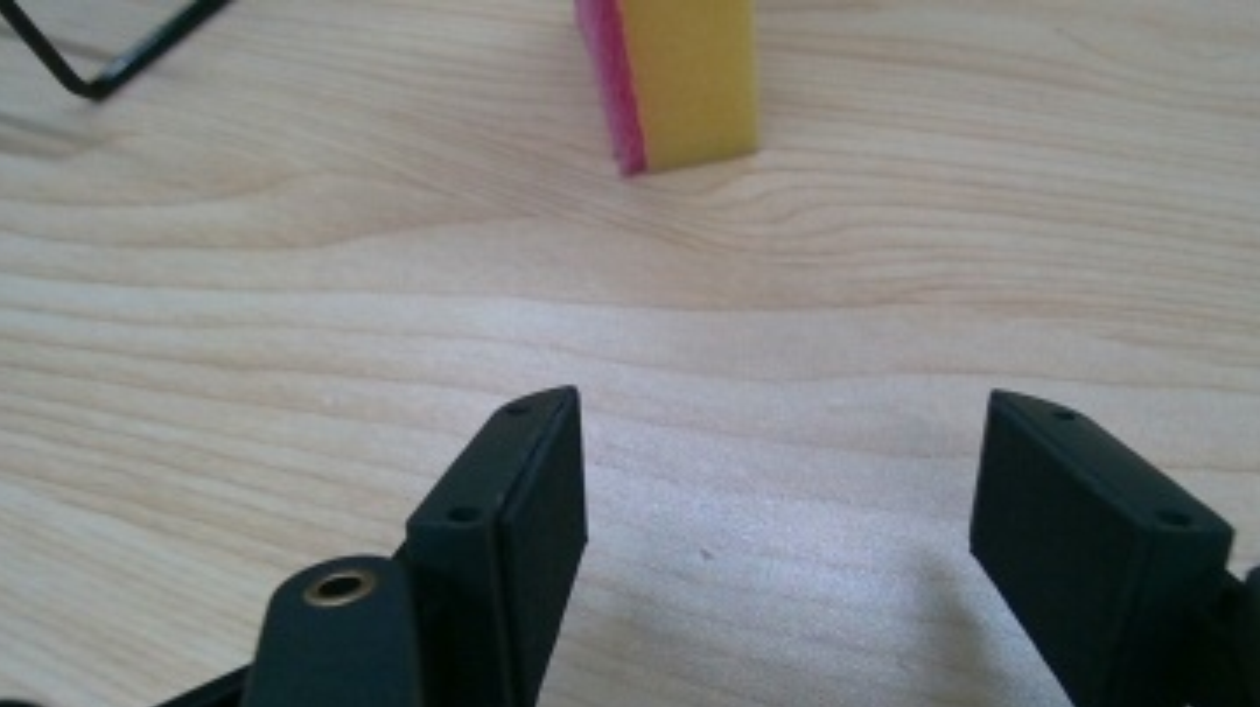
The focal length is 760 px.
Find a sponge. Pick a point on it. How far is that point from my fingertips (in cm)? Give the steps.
Where the fingertips would meet: at (779, 464), depth ≈ 11.2 cm
Sponge: at (666, 43), depth ≈ 14.3 cm
Forward = object depth − fingertip depth = 14.3 − 11.2 = 3.1 cm
Right of the fingertips ≈ -1.9 cm
Down from the fingertips ≈ -7.7 cm
Straight-line distance = √(forward² + right² + down²) = √(3.1² + (-1.9)² + (-7.7)²) = 8.5 cm
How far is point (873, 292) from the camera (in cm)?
14.7
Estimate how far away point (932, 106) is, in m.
0.175
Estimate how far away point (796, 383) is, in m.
0.137
